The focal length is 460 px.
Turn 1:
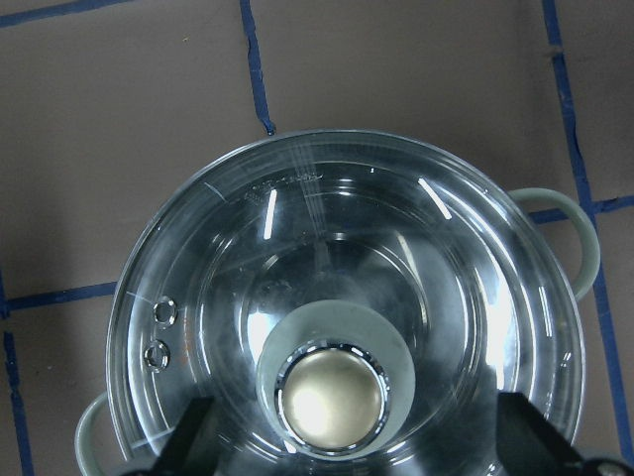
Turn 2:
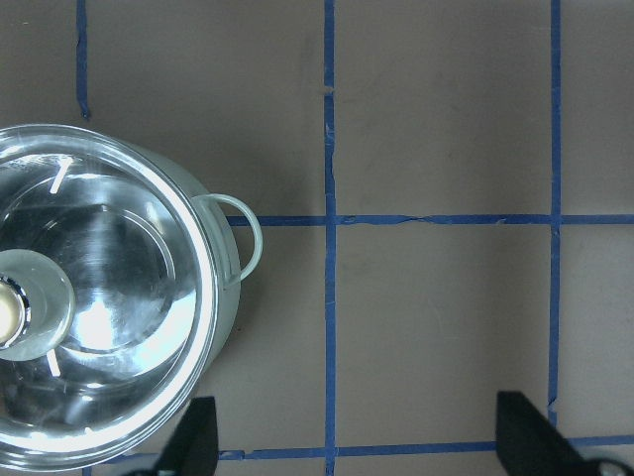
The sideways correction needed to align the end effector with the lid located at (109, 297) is 0.204 m left.
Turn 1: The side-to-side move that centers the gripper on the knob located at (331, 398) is 0.007 m left.
